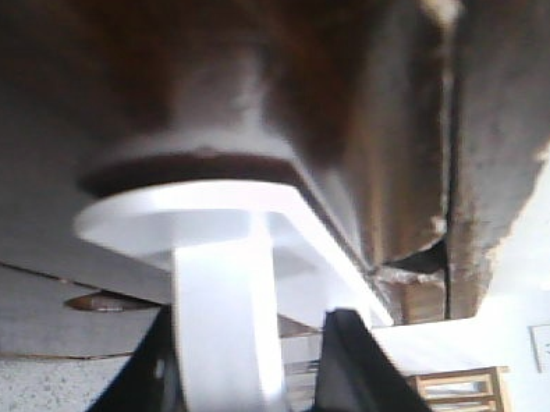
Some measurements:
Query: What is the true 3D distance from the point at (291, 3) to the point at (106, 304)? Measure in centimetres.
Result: 14.3 cm
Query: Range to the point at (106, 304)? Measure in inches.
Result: 7.1 in
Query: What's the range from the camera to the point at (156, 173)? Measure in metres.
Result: 0.081 m
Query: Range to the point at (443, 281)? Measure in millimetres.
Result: 206 mm
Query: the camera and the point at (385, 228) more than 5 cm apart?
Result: yes
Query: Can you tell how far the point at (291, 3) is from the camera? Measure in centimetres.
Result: 5.1 cm
